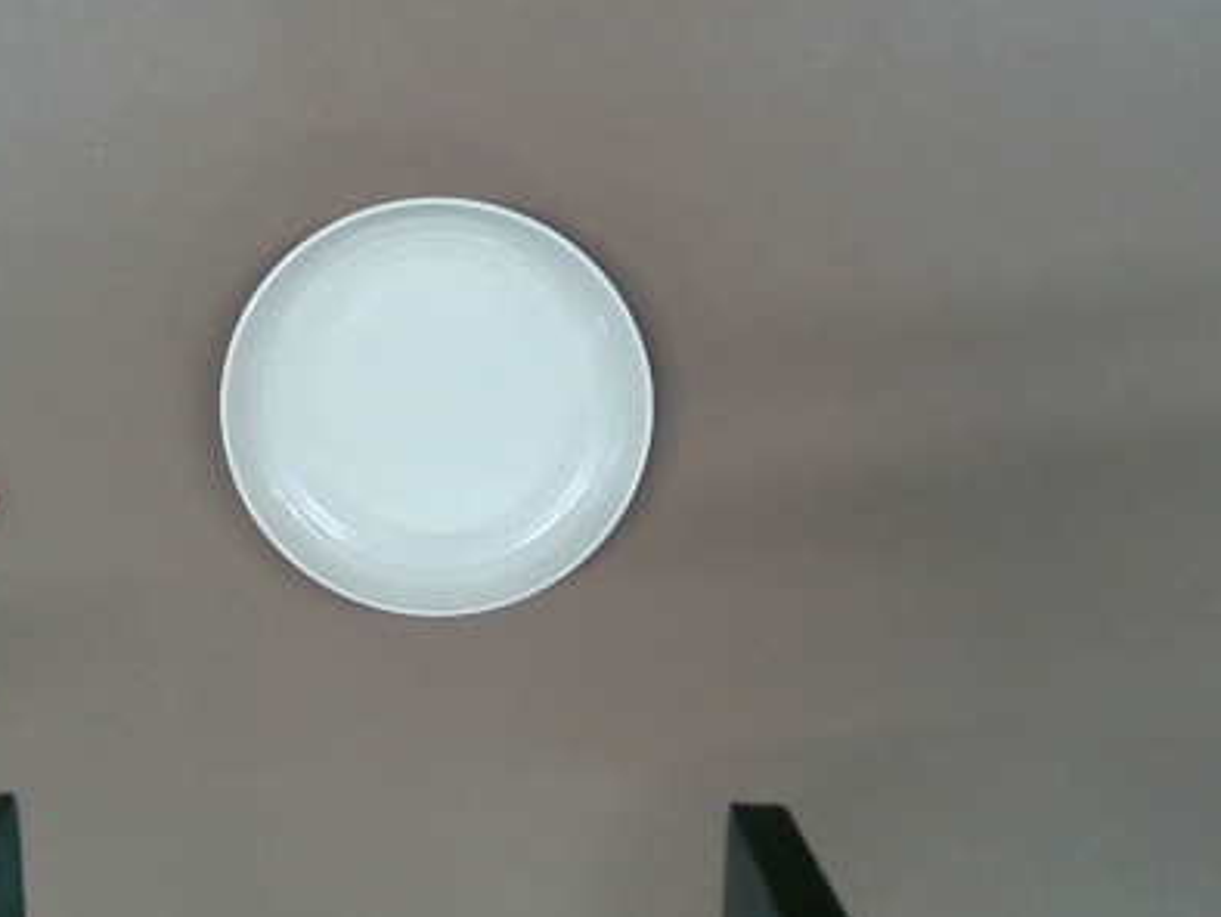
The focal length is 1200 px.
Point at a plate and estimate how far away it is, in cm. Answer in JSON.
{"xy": [438, 398], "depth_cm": 57.1}
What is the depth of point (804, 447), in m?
0.581
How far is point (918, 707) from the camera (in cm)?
61.4
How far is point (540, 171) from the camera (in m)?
0.551
